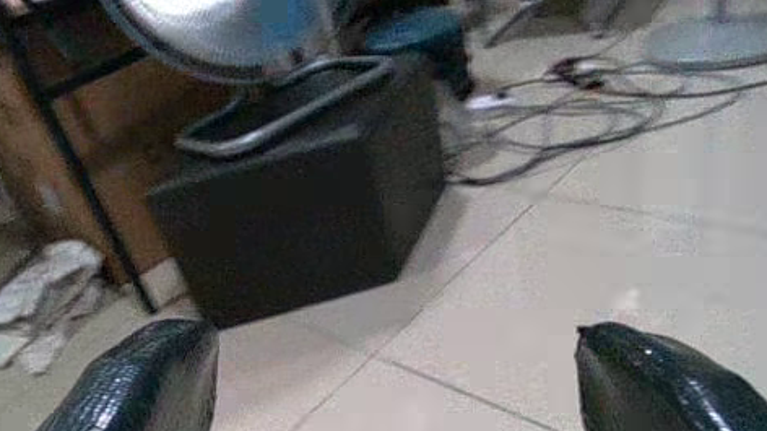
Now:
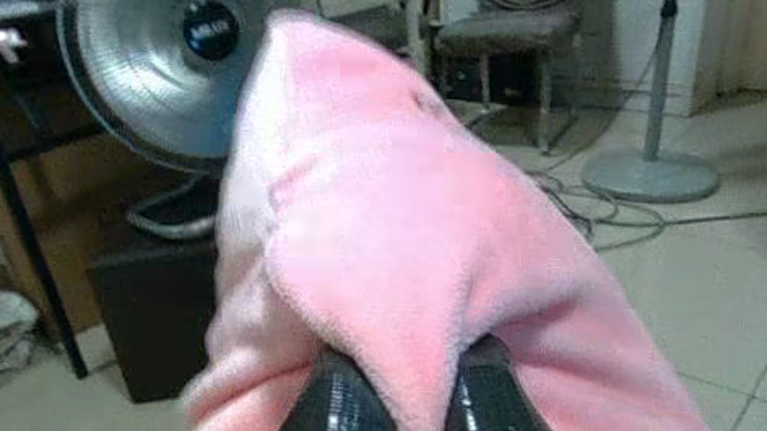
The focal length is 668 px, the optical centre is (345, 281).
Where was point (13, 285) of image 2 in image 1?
[72, 233]
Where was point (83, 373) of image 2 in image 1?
[154, 309]
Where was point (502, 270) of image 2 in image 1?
out of view
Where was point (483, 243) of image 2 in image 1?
out of view
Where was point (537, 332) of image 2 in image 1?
out of view
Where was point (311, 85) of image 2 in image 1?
out of view
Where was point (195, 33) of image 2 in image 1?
out of view
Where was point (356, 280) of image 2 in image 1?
out of view
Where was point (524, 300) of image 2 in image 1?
out of view
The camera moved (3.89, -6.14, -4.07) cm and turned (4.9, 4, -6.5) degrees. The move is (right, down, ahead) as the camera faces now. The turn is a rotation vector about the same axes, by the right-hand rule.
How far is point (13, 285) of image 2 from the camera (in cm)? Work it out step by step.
Match in image 1: (72, 233)
Lens distortion: small
Corrected for the turn = (72, 233) rotated by (-4.9, -4, 6.5) degrees = (22, 255)
Disparity in y = 255 − 285 = -30 px
Pixels from centre = 255 − 281 = -26 px
Depth = (focal length × move down − pixels from centre × move ahead) ÷ disparity = (668 × (-6.14) − (-26) × (-4.07)) ÷ (-30) = (-4101.52 − 105.82) ÷ (-30) = -4207.34 ÷ (-30) = 140.2 cm
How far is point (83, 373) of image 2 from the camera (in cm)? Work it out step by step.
Match in image 1: (154, 309)
Lens distortion: small
Corrected for the turn = (154, 309) rotated by (-4.9, -4, 6.5) degrees = (96, 343)
Disparity in y = 343 − 373 = -30 px
Pixels from centre = 343 − 281 = 62 px
Depth = (focal length × move down − pixels from centre × move ahead) ÷ disparity = (668 × (-6.14) − 62 × (-4.07)) ÷ (-30) = (-4101.52 − (-252.34)) ÷ (-30) = -3849.18 ÷ (-30) = 128.3 cm
